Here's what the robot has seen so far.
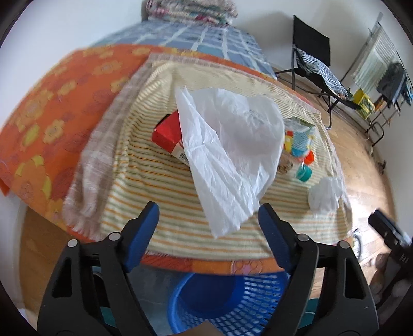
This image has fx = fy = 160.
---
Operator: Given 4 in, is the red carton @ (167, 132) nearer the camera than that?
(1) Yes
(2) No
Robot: (2) No
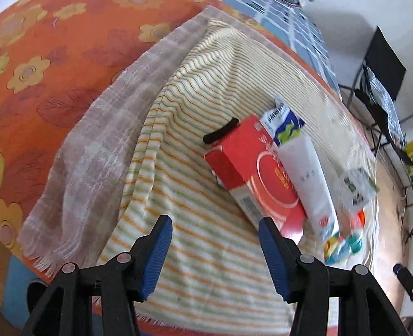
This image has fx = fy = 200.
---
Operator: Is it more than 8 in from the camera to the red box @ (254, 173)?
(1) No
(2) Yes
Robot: (1) No
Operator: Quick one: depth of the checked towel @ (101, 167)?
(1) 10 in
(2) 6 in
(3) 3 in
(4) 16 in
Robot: (2) 6 in
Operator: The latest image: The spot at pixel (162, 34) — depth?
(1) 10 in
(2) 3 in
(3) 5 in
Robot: (1) 10 in
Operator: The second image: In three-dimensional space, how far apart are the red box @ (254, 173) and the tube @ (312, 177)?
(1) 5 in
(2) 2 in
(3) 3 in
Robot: (3) 3 in
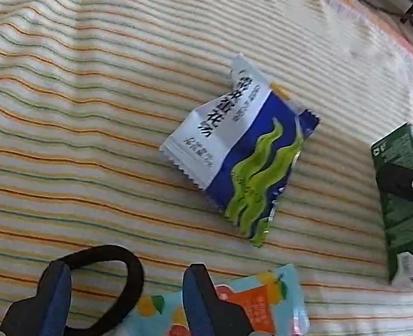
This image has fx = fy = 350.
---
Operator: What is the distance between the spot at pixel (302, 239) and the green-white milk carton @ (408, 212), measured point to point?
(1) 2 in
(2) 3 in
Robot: (2) 3 in
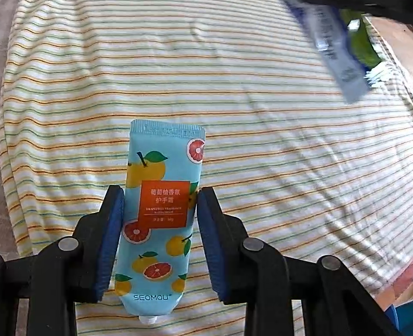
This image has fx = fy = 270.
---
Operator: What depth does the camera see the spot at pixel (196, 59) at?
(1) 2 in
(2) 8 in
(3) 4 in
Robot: (2) 8 in
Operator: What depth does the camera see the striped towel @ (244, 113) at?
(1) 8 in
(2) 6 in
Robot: (1) 8 in
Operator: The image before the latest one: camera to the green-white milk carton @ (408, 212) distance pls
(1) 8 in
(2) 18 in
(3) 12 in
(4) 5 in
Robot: (1) 8 in
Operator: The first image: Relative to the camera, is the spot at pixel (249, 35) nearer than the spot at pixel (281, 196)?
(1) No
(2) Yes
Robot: (1) No
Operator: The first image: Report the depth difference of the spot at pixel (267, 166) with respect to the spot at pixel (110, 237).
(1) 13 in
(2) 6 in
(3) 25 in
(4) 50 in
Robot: (2) 6 in
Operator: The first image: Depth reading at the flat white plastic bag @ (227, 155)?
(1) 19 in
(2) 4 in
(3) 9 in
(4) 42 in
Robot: (3) 9 in
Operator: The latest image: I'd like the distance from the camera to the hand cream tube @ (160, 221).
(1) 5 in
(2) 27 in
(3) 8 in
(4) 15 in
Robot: (1) 5 in
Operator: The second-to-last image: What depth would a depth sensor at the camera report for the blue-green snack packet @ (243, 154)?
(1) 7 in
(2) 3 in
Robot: (1) 7 in
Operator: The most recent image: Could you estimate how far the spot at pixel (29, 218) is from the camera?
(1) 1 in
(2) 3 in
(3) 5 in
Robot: (3) 5 in
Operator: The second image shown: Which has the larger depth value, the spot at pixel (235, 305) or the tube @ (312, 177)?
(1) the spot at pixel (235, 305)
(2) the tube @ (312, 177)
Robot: (2) the tube @ (312, 177)
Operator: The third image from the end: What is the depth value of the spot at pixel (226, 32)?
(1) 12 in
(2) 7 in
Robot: (1) 12 in
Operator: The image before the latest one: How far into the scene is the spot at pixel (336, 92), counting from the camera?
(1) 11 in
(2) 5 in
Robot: (1) 11 in
